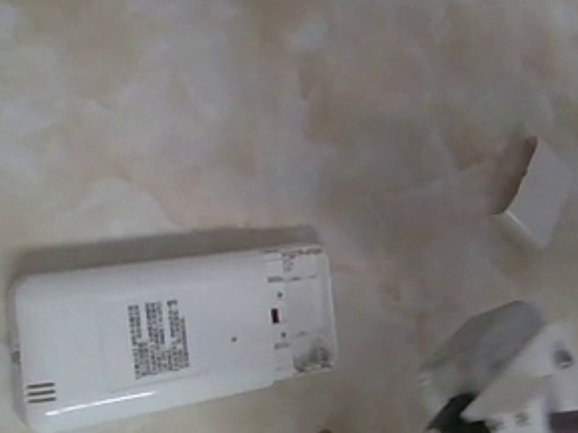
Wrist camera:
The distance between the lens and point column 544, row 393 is 8.5 inches.
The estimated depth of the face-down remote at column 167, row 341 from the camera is 11.1 inches.
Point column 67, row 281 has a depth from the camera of 10.7 inches.
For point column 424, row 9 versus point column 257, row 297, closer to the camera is point column 257, row 297.
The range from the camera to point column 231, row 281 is 11.8 inches.
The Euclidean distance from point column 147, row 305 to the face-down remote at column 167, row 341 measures 0.6 inches.
